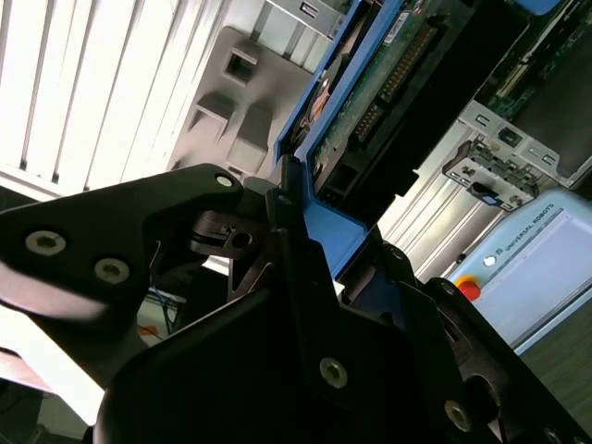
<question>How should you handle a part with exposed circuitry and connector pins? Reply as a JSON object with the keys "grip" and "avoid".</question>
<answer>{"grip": "hold it gently by its frame or edges", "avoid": "pressing on the circuitry or bending the connector pins"}</answer>
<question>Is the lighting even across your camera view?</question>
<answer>No, the ribbed surface at the upper left is very bright while the gripper is mostly in dark shadow.</answer>
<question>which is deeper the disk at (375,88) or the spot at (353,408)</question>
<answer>the disk at (375,88)</answer>
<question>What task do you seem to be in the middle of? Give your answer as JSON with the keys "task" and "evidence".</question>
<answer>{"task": "apparently handling or sorting computer parts, perhaps for disassembly", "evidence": "the gripper is at a blue frame with electronics, and more computer hardware lies around it"}</answer>
